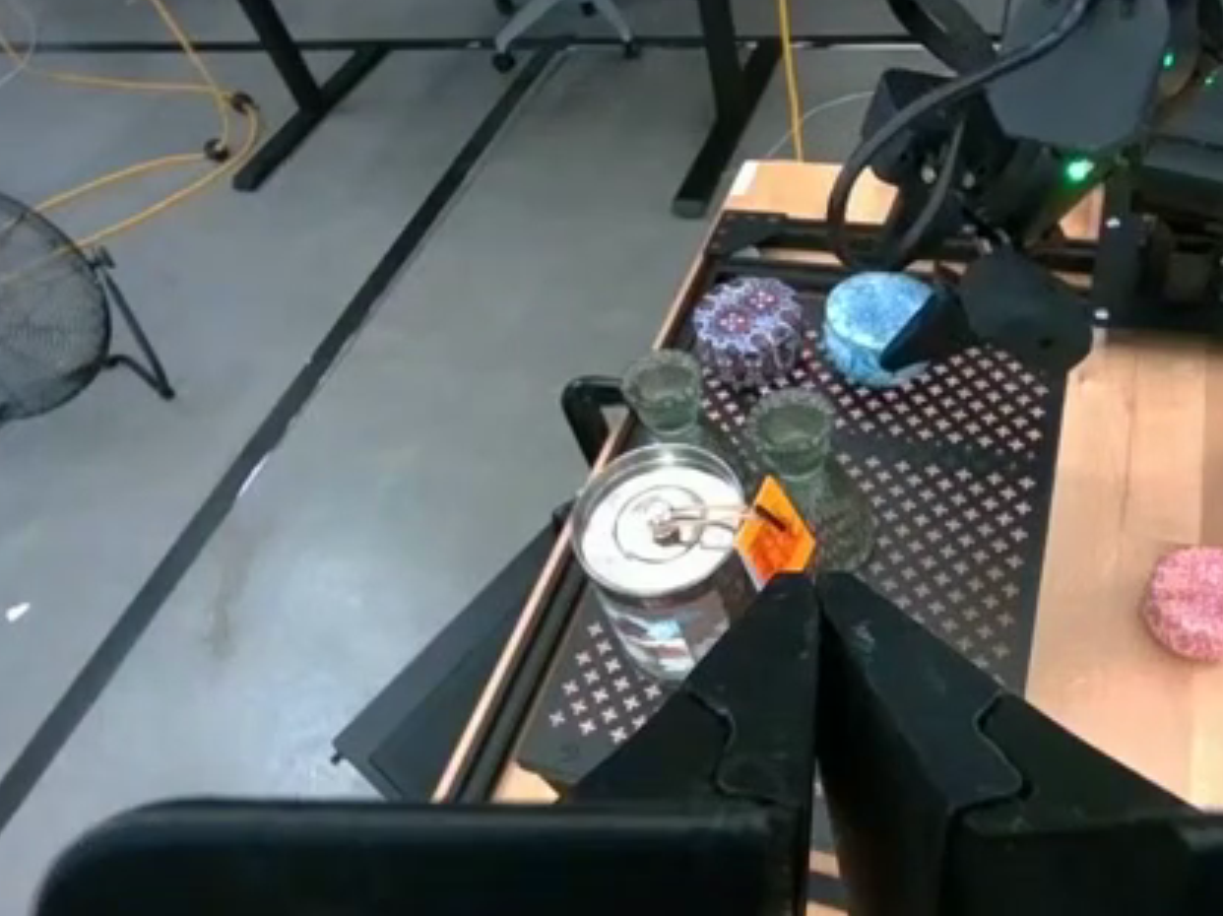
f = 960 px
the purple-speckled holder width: 60 millimeters
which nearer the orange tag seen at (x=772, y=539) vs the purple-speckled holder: The orange tag
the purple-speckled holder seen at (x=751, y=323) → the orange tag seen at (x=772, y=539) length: 172 millimeters
